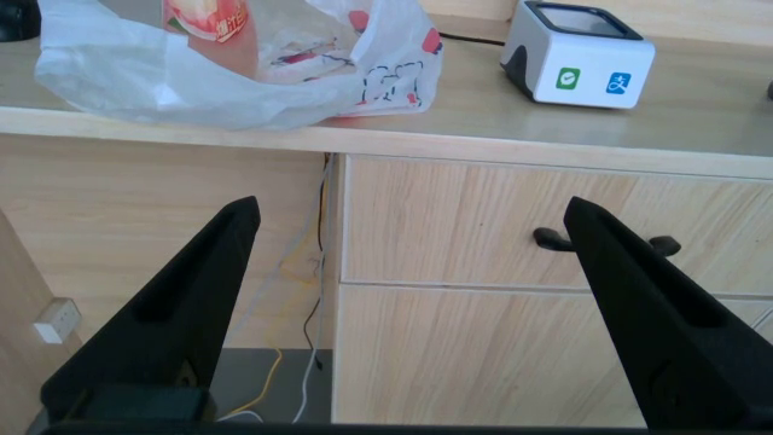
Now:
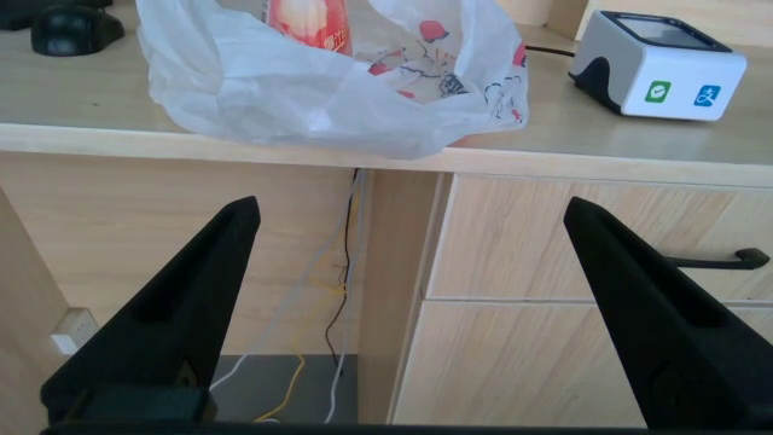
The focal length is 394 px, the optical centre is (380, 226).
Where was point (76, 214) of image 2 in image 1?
[55, 205]
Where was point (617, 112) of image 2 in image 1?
[532, 99]
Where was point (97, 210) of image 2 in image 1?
[74, 201]
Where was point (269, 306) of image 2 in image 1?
[247, 299]
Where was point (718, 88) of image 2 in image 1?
[628, 76]
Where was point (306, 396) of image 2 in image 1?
[282, 389]
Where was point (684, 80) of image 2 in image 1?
[593, 67]
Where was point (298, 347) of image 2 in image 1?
[277, 341]
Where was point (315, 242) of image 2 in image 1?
[288, 235]
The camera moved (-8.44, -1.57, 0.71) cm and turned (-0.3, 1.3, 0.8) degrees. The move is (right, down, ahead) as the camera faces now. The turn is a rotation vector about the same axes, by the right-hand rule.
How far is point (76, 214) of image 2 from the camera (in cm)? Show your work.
In image 1: (55, 205)
Lens distortion: small
Without the rotation = (55, 205) rotated by (0.3, -1.3, -0.8) degrees = (39, 207)
Disparity in x = 39 - 76 = -37 px
Pixels from centre = 39 - 380 = -341 px
Depth = (focal length * move right - pixels from centre * move ahead) / disparity = (394 * (-8.44) - (-341) * 0.71) / (-37) = (-3325.36 - (-242.11)) / (-37) = -3083.25 / (-37) = 83.3 cm
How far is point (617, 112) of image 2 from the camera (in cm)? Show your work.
In image 1: (532, 99)
Lens distortion: small
Without the rotation = (532, 99) rotated by (0.3, -1.3, -0.8) degrees = (520, 96)
Disparity in x = 520 - 617 = -97 px
Pixels from centre = 520 - 380 = 140 px
Depth = (focal length * move right - pixels from centre * move ahead) / disparity = (394 * (-8.44) - 140 * 0.71) / (-97) = (-3325.36 - 99.4) / (-97) = -3424.76 / (-97) = 35.3 cm
